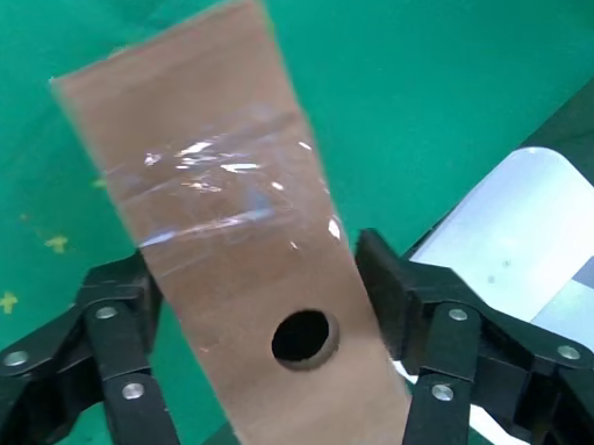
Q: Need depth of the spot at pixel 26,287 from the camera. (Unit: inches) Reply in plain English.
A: Looks like 14 inches.
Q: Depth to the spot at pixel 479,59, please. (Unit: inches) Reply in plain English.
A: Around 15 inches.
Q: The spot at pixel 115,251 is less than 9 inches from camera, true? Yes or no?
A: no
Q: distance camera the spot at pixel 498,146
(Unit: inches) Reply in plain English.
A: Around 16 inches.
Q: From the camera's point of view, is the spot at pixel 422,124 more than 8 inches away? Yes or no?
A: yes
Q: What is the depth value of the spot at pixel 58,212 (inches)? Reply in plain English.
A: Depth: 13 inches.
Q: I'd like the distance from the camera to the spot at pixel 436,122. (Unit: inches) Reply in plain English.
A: Approximately 15 inches.
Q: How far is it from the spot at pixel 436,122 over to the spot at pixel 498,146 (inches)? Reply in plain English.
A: Estimated: 2 inches.
